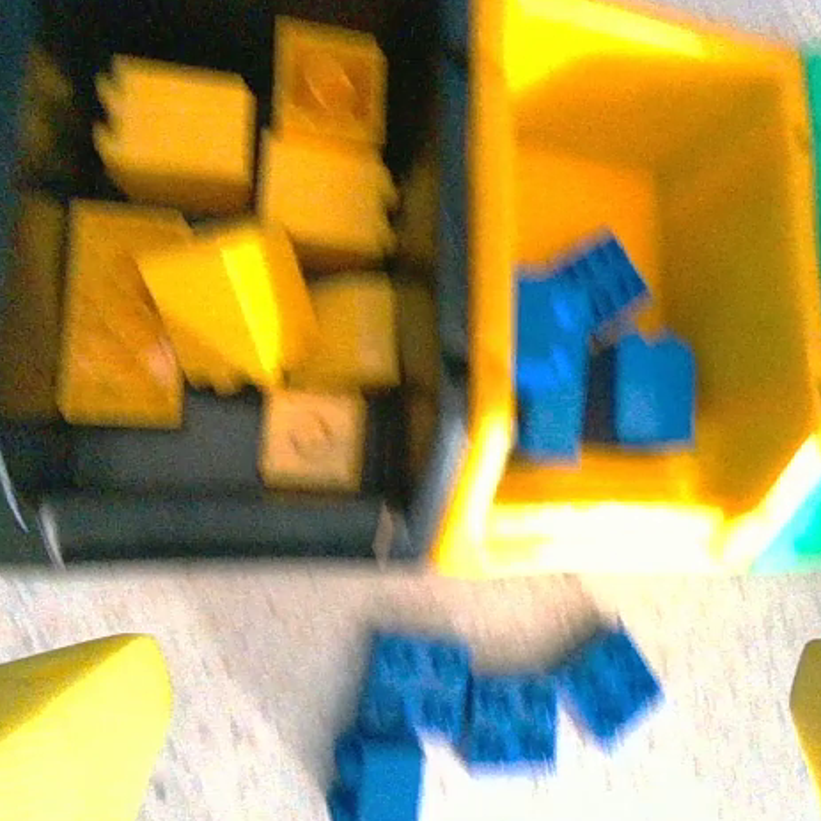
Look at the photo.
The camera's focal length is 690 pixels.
Input: To slide the yellow lego at (174, 144) away from the centre of the photo, which side of it should you push on, left or right? Answer in JSON.
Output: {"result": "right"}
Input: If this photo were flipped top-to-bottom, which side of the yellow lego at (174, 144) would the blue brick at (607, 685) be on: left or right? Answer in JSON.
Output: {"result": "right"}
Input: Is the blue brick at (607, 685)'s pixel column index in the image lower than the yellow brick at (312, 445)'s? Answer in JSON.
Output: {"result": "no"}
Input: If a waterline drawn on the image rose steadily from its bottom edge, which of the yellow brick at (312, 445) or the yellow lego at (174, 144) would it reach last? Answer in JSON.
Output: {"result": "the yellow lego"}
